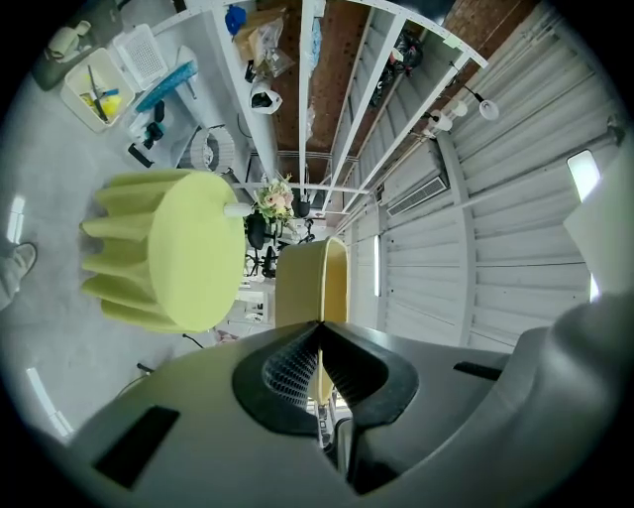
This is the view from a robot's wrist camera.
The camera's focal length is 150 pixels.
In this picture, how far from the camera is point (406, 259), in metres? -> I'd say 2.654 metres.
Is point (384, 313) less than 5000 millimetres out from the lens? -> Yes.
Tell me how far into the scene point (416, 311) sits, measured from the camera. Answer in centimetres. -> Looks like 225.2 centimetres.
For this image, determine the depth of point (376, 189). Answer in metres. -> The depth is 3.243 metres.
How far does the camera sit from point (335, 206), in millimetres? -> 3476 millimetres.
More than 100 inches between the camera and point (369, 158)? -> No.
